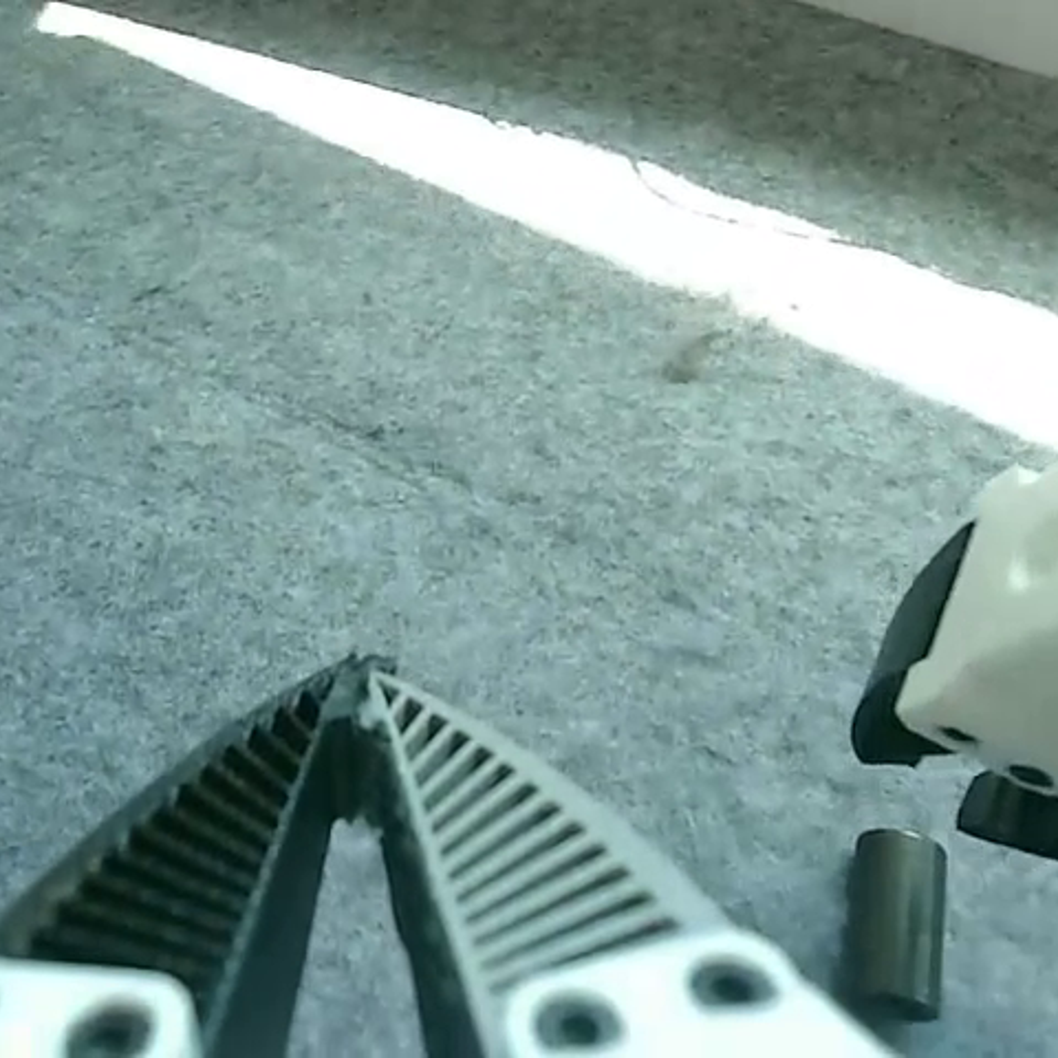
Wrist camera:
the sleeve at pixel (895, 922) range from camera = 20.0 cm
